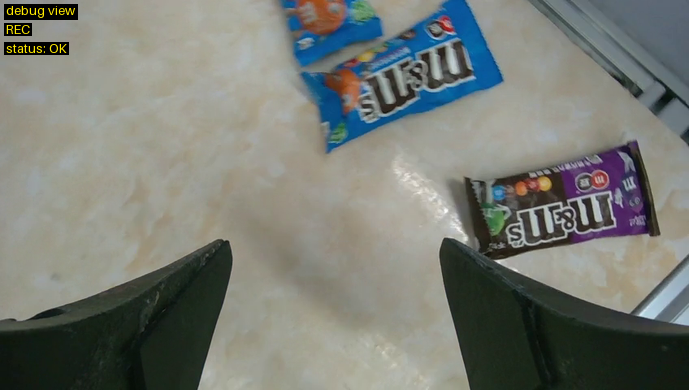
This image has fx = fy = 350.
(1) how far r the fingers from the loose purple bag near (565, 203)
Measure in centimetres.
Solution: The distance separating the loose purple bag near (565, 203) from the fingertips is 16.0 cm.
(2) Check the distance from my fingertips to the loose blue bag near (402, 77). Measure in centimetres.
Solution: The loose blue bag near (402, 77) sits 12.5 cm from the gripper's fingertips.
